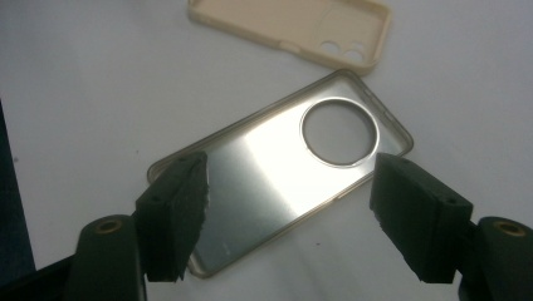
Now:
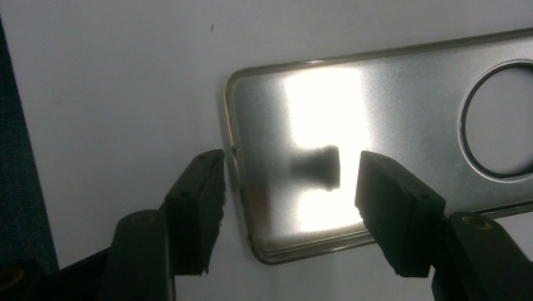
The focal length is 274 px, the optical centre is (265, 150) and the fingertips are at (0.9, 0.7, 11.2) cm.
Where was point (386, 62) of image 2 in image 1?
[242, 129]
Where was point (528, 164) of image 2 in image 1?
[367, 150]
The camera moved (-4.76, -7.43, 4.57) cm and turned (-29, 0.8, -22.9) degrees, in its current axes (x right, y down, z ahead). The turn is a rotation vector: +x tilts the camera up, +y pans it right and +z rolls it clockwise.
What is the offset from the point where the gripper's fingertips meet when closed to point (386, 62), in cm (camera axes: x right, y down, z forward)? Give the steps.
Match in image 1: (242, 129)
Lens distortion: small
Without the rotation = (242, 129) rotated by (29, -0.8, 22.9) degrees = (277, -37)
Parallax in x = 277 - 386 = -109 px
Pixels from centre = 277 - 265 = 12 px
Depth = (focal length · move right - pixels from centre · move ahead) / parallax = (274 · (-4.76) - 12 · 4.57) / (-109) = (-1304.24 - 54.84) / (-109) = -1359.08 / (-109) = 12.5 cm
Right of the camera = (x - centre x) · depth / focal length = (386 - 265) · 12.5 / 274 = 5.5 cm
Down from the camera = (y - centre y) · depth / focal length = (62 - 150) · 12.5 / 274 = -4.0 cm
Offset = (right, down, depth) - fingertips = (5.5, -4.0, 12.5) - (0.9, 0.7, 11.2) = (4.6, -4.7, 1.3) cm
Would closing now pinch that exact spot? no
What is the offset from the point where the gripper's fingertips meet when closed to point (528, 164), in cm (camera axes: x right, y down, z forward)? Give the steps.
Match in image 1: (367, 150)
Lens distortion: small
Without the rotation = (367, 150) rotated by (29, -0.8, 22.9) degrees = (393, 49)
Parallax in x = 393 - 528 = -135 px
Pixels from centre = 393 - 265 = 128 px
Depth = (focal length · move right - pixels from centre · move ahead) / parallax = (274 · (-4.76) - 128 · 4.57) / (-135) = (-1304.24 - 584.96) / (-135) = -1889.2 / (-135) = 14.0 cm
Right of the camera = (x - centre x) · depth / focal length = (528 - 265) · 14.0 / 274 = 13.4 cm
Down from the camera = (y - centre y) · depth / focal length = (164 - 150) · 14.0 / 274 = 0.7 cm
Offset = (right, down, depth) - fingertips = (13.4, 0.7, 14.0) - (0.9, 0.7, 11.2) = (12.5, 0.0, 2.8) cm
Would closing now pinch that exact spot? no
